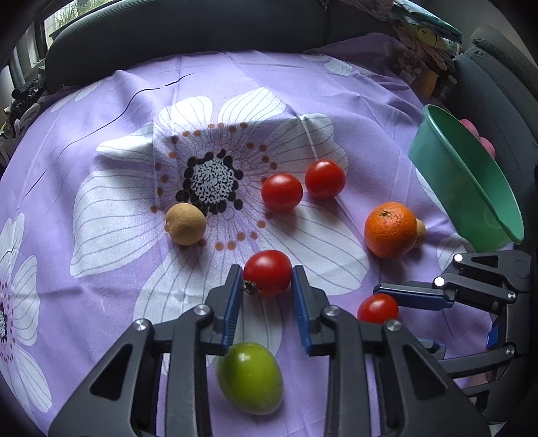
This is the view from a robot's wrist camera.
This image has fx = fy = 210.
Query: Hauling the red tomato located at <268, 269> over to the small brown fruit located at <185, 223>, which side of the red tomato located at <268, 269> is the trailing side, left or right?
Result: right
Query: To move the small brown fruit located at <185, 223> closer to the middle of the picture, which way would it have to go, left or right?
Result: right
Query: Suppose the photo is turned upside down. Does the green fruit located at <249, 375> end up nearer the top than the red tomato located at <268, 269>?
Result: yes
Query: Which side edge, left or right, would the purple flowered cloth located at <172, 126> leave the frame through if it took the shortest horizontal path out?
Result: left
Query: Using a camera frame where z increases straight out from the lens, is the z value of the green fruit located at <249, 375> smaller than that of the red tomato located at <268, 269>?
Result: yes
